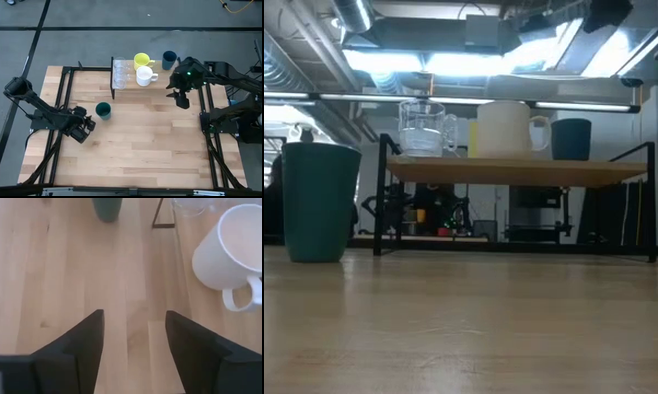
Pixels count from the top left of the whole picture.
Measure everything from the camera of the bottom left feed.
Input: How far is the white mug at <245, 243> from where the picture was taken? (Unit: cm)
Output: It's 22.8 centimetres away.
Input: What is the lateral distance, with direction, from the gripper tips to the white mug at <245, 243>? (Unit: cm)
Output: Approximately 14.6 centimetres to the right.
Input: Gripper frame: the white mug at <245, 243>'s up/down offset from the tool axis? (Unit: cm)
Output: Should be 3.2 centimetres up.
